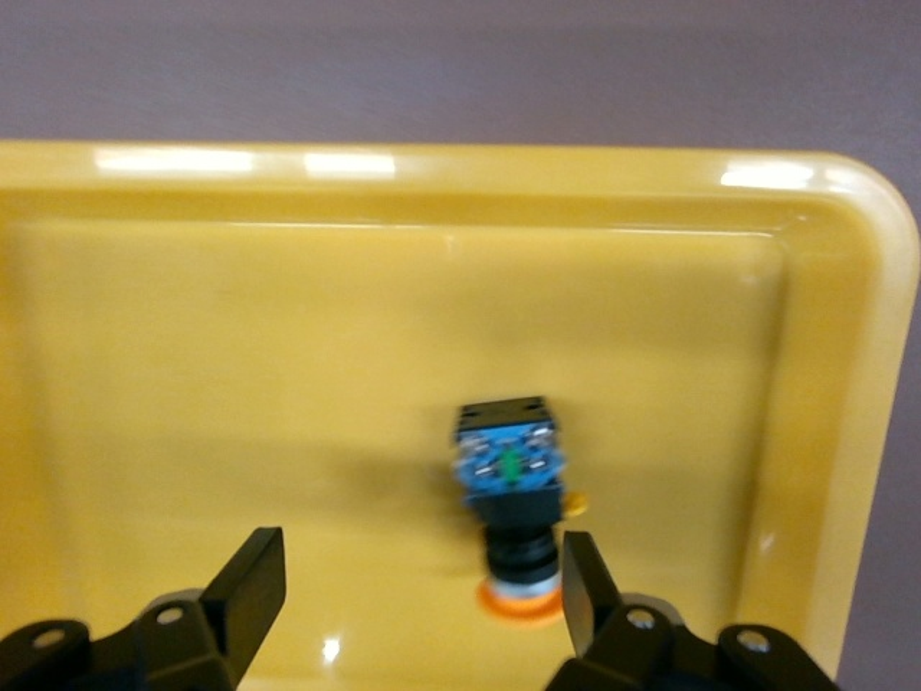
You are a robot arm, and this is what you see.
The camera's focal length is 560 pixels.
The forward offset of the yellow tray at (x=251, y=331) from the gripper's fingertips along the approach axis is 5 centimeters.
To point right at the yellow tray at (x=251, y=331), I need to shift 7 centimeters left and 6 centimeters up.
